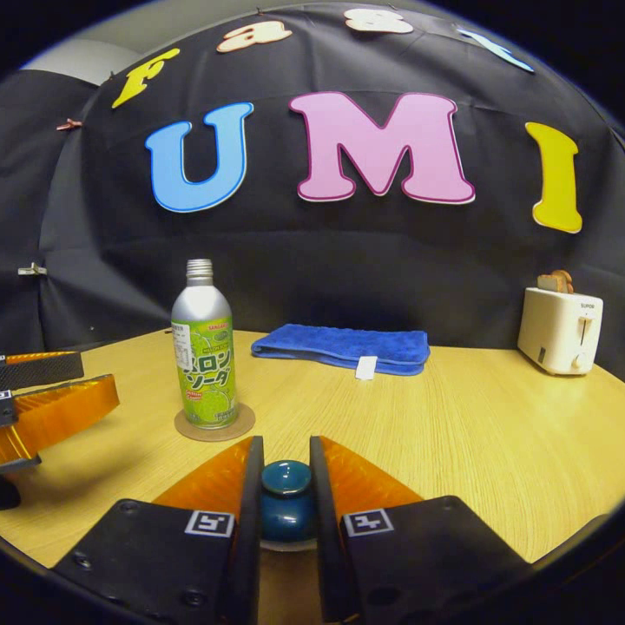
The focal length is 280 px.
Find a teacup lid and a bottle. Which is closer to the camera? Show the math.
Teacup lid: at (286, 508), depth ~ 8.6 cm
Bottle: at (203, 347), depth ~ 27.5 cm
Comparison: 8.6 < 27.5
Closer to the camera: teacup lid
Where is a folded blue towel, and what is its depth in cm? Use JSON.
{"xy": [344, 345], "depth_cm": 58.7}
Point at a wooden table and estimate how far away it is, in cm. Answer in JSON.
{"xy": [491, 434], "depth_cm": 23.2}
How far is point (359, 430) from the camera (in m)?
0.29
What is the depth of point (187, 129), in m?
0.56
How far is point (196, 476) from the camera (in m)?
0.09
